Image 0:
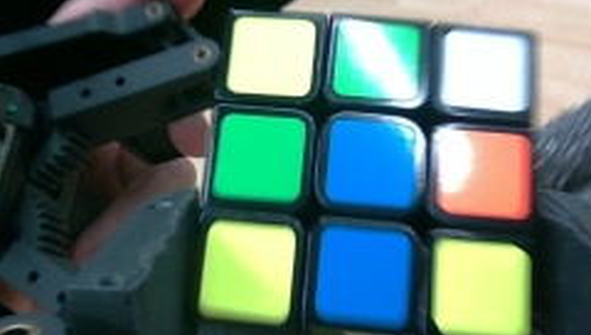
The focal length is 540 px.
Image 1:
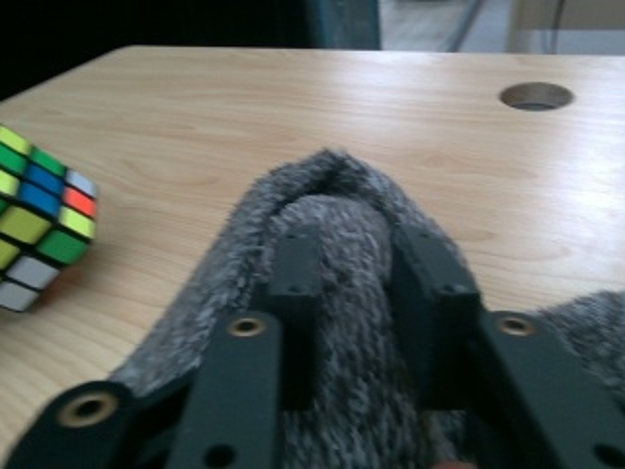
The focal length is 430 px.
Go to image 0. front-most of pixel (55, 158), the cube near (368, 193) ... the cube near (368, 193)
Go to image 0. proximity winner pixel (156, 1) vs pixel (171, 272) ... pixel (171, 272)
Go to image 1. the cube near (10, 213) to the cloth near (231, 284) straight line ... 13 cm
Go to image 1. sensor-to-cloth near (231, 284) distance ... 11 cm
